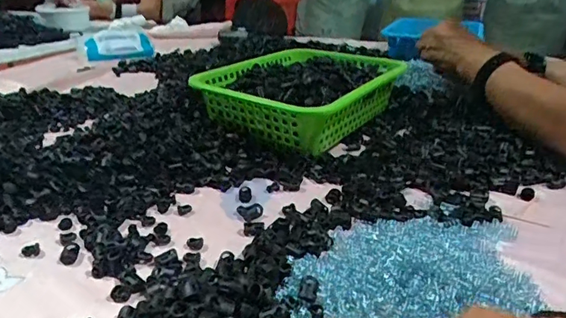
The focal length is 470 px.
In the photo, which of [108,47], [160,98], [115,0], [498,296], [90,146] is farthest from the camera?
[115,0]

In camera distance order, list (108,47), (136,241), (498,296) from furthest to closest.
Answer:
(108,47) > (136,241) > (498,296)

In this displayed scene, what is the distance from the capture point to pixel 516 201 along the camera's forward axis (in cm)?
50.5

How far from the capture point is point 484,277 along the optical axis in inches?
14.58

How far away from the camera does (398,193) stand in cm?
50.3

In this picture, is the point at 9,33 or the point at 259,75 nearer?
the point at 259,75

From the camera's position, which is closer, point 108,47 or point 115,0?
point 108,47

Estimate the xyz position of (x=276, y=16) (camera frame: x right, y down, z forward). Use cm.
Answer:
(-1.8, -39.5, 129.7)

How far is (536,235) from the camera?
44.6cm

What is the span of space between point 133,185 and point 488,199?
380 millimetres

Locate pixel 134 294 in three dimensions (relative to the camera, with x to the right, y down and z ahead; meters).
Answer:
(-0.114, 0.105, 0.361)

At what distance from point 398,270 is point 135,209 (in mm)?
265

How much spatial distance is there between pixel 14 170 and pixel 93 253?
0.551 ft

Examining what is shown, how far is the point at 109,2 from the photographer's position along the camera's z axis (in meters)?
1.616

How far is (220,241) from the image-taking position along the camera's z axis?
0.434 metres

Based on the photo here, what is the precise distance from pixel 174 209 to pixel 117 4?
1.334 meters

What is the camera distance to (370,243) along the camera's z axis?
1.325 ft

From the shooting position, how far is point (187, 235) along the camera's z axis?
1.452ft

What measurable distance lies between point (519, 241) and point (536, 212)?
0.227 feet

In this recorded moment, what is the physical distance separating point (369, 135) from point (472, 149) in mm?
143

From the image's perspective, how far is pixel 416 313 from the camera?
1.106ft

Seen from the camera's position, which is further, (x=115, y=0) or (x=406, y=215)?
(x=115, y=0)

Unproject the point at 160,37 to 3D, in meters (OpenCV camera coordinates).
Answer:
(-0.355, -0.351, 1.354)
